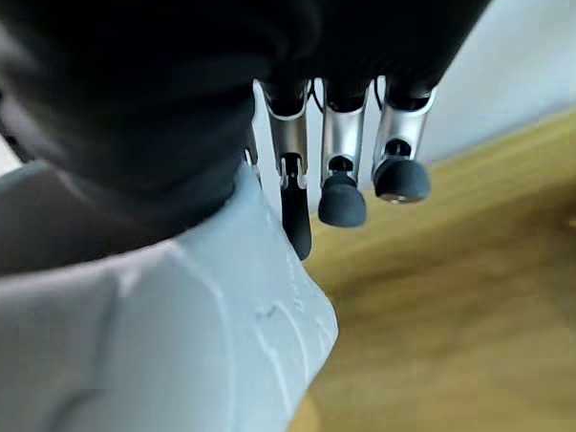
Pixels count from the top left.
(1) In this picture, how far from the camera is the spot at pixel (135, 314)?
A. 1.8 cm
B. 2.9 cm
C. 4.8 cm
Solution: C
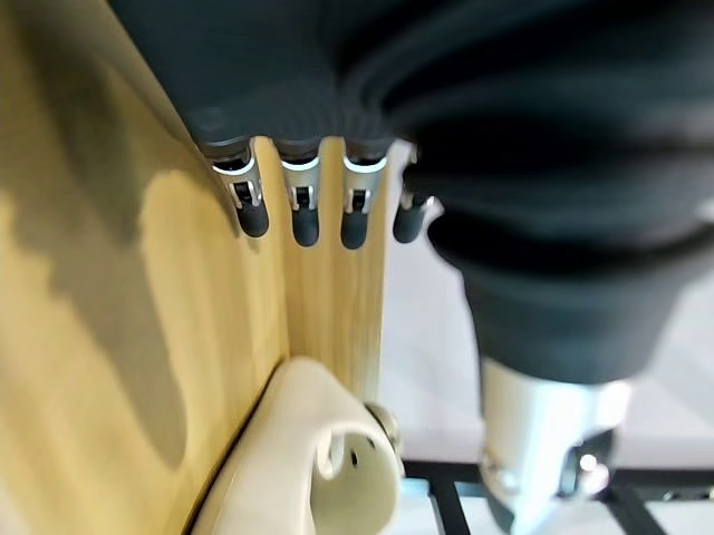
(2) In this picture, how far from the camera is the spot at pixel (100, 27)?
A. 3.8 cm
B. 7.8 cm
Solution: B
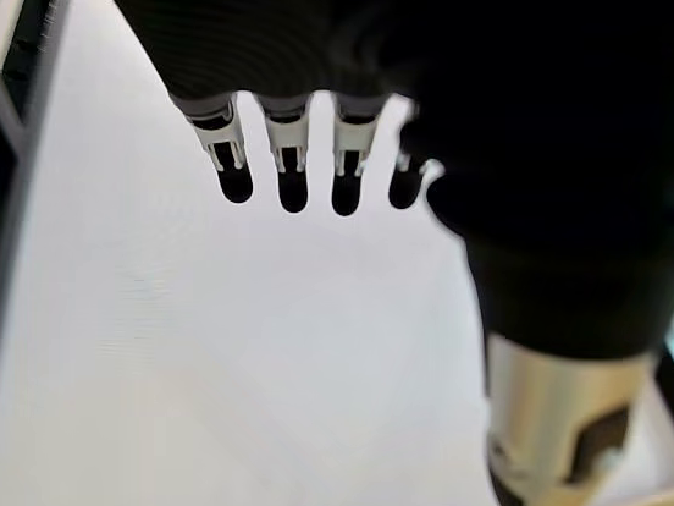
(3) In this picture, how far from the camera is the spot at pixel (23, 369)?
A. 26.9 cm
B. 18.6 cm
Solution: B
